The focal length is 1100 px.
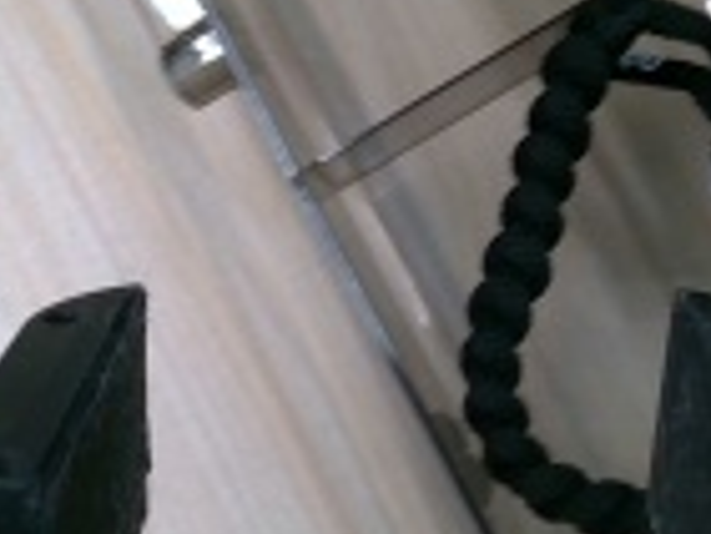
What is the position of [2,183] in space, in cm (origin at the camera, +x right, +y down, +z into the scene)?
(-6.2, -1.5, 19.0)

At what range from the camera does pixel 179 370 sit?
18.2 cm

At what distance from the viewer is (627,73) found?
15.0cm

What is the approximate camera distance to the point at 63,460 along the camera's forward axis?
0.071 metres

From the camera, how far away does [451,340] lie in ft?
0.598

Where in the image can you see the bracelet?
[642, 249]

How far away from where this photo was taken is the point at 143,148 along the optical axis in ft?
0.625

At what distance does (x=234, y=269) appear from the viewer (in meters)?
0.186

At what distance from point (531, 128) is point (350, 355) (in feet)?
0.179

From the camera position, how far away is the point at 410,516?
0.177 metres

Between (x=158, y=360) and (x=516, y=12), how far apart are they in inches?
3.41

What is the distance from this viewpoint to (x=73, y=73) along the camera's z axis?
19.4cm

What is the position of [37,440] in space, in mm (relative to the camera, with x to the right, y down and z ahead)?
(-21, 12, 71)

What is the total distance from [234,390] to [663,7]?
0.089m
